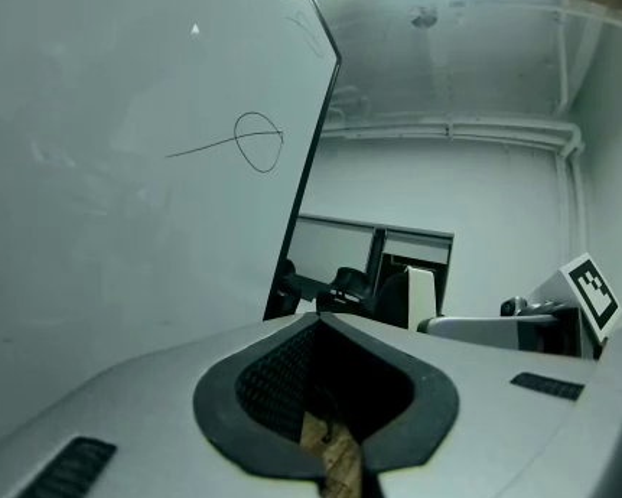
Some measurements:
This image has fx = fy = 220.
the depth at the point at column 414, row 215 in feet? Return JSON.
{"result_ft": 7.2}
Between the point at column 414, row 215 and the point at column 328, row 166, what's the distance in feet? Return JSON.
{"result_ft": 4.2}
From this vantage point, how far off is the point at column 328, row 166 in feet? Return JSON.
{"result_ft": 8.9}
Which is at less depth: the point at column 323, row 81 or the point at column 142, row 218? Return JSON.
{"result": "point at column 142, row 218"}
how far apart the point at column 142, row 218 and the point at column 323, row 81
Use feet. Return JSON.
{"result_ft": 1.4}
